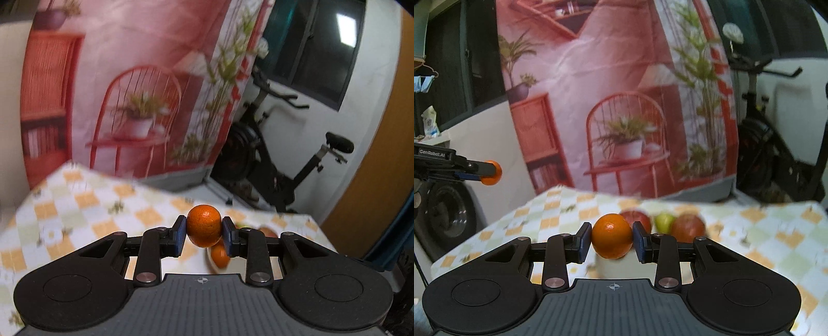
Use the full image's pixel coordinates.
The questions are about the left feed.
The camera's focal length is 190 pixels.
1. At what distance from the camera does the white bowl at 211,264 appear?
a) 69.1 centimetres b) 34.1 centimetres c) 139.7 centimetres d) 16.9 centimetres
b)
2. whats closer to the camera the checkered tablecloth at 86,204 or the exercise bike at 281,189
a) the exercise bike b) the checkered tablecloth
b)
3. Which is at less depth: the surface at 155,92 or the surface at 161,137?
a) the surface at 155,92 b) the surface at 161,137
a)
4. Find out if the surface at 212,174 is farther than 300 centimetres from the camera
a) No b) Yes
a)
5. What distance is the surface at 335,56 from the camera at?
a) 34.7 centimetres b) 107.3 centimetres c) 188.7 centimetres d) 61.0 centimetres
b)
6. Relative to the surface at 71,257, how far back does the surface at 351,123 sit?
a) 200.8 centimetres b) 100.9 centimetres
b)
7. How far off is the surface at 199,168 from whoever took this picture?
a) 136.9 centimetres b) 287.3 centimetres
a)
